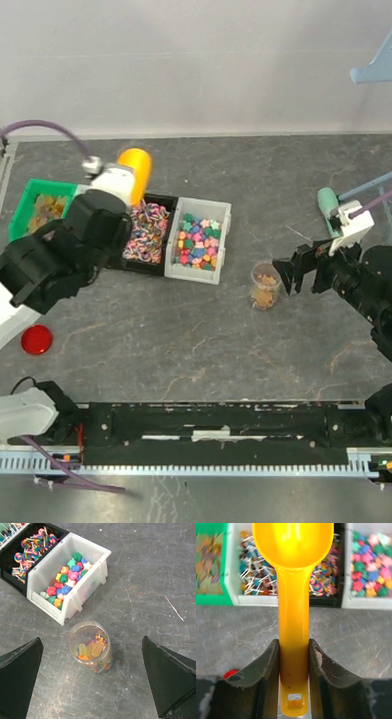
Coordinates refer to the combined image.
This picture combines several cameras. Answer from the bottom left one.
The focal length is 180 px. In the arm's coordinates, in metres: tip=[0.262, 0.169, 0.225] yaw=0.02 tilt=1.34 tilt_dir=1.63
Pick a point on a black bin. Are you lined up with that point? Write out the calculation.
Black bin: at (9, 559)
Where the gripper would land if lowered straight down: (111, 677)
Gap right in the image ≈ -0.244 m
Gap up in the image ≈ 0.287 m
Image right, in the arm's axes = (cos(yaw), sin(yaw)) = (cos(0.02), sin(0.02)) = (1.000, 0.020)
Image up, in the arm's axes = (-sin(yaw), cos(yaw)) = (-0.020, 1.000)
Move = gap right * image right + gap up * image up = -0.244 * (1.000, 0.020) + 0.287 * (-0.020, 1.000) = (-0.250, 0.282) m
Goal = tip + move = (0.262, 0.169) + (-0.250, 0.282) = (0.012, 0.451) m
Length of the move = sqrt((-0.250)^2 + 0.282^2) = 0.377 m
Lined up (within 0.02 m)? 0.377 >= 0.02, so no
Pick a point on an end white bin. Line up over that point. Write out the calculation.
End white bin: at (84, 592)
Where the gripper would land if lowered straight down: (111, 677)
Gap right in the image ≈ -0.047 m
Gap up in the image ≈ 0.172 m
Image right, in the arm's axes = (cos(yaw), sin(yaw)) = (cos(0.02), sin(0.02)) = (1.000, 0.020)
Image up, in the arm's axes = (-sin(yaw), cos(yaw)) = (-0.020, 1.000)
Move = gap right * image right + gap up * image up = -0.047 * (1.000, 0.020) + 0.172 * (-0.020, 1.000) = (-0.050, 0.171) m
Goal = tip + move = (0.262, 0.169) + (-0.050, 0.171) = (0.212, 0.340) m
Length of the move = sqrt((-0.050)^2 + 0.171^2) = 0.178 m
Lined up to begin with (within 0.02 m)? 0.178 >= 0.02, so no
